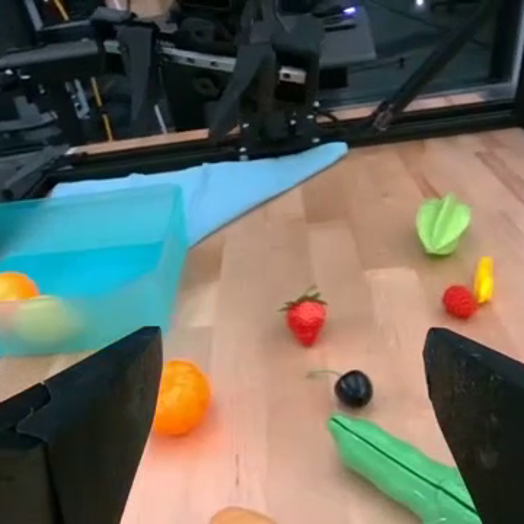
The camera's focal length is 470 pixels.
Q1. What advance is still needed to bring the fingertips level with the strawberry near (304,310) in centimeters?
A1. 24.2cm.

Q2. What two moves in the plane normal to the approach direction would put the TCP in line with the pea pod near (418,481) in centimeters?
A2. 7.7cm to the right and 13.6cm down.

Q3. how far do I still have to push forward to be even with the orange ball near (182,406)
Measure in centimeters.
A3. 16.1cm.

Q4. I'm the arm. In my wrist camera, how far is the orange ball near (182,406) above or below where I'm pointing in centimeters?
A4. 13.5cm down.

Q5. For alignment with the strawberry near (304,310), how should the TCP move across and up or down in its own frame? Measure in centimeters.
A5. 3.0cm to the right and 10.4cm down.

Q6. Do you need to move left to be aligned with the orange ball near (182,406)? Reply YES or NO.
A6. YES.

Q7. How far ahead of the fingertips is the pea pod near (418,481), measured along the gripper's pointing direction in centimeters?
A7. 9.8cm.

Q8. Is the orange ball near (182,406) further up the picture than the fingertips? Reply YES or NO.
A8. NO.

